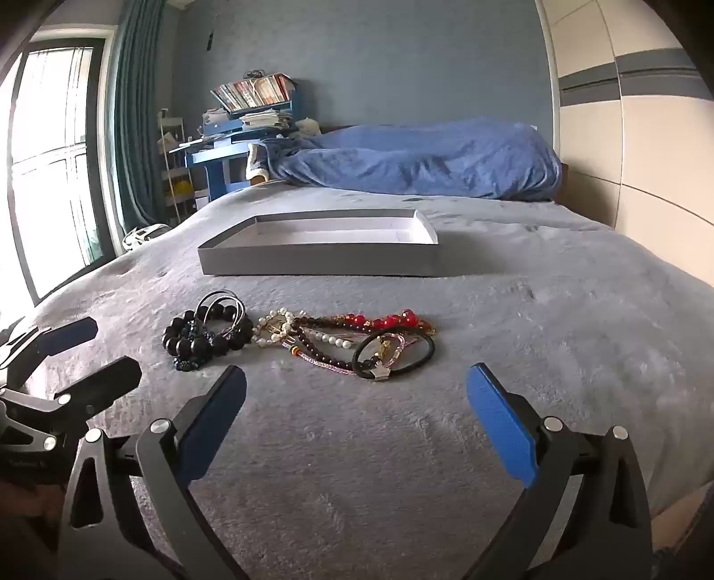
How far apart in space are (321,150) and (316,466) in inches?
50.09

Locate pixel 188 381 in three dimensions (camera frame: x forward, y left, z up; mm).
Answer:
(154, 111, -59)

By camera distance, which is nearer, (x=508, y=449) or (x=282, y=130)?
(x=508, y=449)

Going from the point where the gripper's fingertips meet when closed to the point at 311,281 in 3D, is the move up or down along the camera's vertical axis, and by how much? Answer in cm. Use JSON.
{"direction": "up", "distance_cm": 4.9}

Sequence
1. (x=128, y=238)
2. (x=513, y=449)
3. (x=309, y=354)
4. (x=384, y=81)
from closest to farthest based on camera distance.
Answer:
(x=513, y=449)
(x=309, y=354)
(x=128, y=238)
(x=384, y=81)

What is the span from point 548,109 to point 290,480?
2.41 m

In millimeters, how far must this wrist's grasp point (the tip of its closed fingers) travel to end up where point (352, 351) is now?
59

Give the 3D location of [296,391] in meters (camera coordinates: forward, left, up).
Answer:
(0.151, 0.033, -0.057)

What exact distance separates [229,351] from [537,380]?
0.21 metres

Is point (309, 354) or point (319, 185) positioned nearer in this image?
point (309, 354)

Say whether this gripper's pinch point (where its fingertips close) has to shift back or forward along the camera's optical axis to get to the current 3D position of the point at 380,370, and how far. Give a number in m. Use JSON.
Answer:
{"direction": "forward", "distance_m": 0.033}

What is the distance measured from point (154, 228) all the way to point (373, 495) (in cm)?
199.2

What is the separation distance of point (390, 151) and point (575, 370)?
1.17 m

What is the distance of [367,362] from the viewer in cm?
17.2

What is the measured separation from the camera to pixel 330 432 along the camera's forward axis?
12.6 centimetres

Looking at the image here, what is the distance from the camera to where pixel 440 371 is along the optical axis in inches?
6.42

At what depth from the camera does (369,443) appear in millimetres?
120

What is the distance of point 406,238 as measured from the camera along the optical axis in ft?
1.34

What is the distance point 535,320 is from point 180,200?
8.058 feet

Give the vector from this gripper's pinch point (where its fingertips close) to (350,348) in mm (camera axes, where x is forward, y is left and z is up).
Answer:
(61, 4, -2)

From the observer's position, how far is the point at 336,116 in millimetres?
1650

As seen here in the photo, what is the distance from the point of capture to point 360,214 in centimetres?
45.3

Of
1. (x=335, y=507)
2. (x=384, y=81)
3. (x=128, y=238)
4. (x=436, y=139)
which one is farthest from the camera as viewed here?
(x=384, y=81)

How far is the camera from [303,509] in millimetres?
88

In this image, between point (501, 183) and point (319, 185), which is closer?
point (501, 183)

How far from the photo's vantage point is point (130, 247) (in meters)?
1.32

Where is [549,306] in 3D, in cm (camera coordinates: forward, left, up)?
(22.3, -19.5, -1.4)
